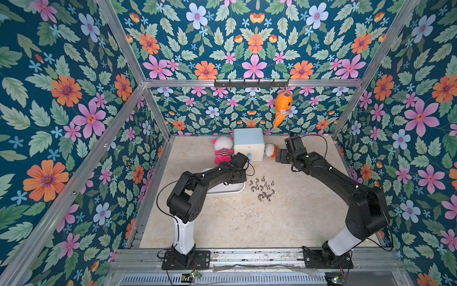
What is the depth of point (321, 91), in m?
1.012
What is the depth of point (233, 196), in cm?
93.8
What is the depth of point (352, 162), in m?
1.079
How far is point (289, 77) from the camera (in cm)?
94.6
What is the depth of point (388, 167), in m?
0.825
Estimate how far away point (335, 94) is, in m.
1.024
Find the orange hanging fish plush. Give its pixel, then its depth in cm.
(284, 98), 93.5 cm
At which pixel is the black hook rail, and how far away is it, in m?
(273, 84), 0.934 m
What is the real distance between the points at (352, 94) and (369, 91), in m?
0.095
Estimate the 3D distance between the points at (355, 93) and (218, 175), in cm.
92.0
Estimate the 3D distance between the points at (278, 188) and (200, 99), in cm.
69.4
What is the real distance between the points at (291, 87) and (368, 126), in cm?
46.5
